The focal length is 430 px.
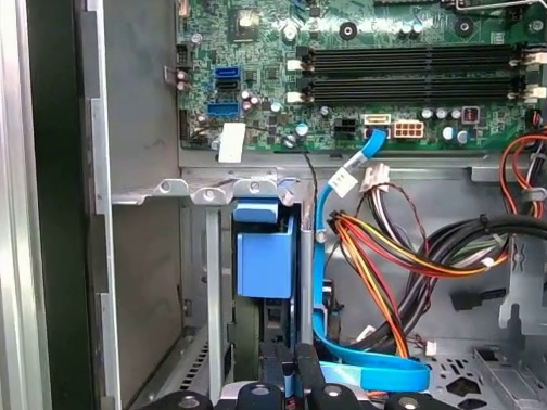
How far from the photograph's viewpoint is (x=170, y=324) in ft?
0.99

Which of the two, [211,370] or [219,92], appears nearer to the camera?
[211,370]

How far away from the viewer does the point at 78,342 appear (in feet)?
0.55

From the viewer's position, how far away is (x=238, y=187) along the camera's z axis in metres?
0.17

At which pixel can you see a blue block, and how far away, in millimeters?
[265,258], 172 millimeters

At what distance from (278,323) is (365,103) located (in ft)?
0.57

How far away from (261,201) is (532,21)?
9.26 inches

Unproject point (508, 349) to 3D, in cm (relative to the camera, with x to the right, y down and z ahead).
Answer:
(17.3, 10.7, 32.2)

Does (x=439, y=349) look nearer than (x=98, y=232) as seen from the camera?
No

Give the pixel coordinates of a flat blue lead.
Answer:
(319,278)

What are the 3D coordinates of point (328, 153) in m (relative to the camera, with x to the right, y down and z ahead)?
(0.039, -0.037, 0.311)

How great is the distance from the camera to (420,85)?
0.945 ft

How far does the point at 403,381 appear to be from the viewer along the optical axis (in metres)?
0.20

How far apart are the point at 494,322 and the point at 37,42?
33.6cm

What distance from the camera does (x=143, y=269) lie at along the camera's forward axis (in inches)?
10.22

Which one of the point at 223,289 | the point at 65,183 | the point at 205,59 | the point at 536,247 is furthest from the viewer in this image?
the point at 205,59

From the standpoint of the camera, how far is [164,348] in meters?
0.29

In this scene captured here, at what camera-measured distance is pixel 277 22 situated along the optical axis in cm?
29.6

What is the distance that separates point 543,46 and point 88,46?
0.27 meters
